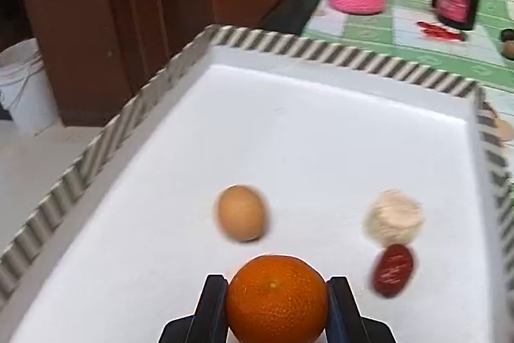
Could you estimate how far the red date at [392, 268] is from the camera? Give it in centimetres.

About 17.7 cm.

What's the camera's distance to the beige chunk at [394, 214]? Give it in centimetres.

The depth is 19.7 cm.

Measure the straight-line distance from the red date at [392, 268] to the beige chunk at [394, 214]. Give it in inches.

Best guess: 1.3 in.

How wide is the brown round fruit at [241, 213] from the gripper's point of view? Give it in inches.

Around 1.0 in across.

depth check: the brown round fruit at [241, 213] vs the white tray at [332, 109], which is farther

The more distant is the white tray.

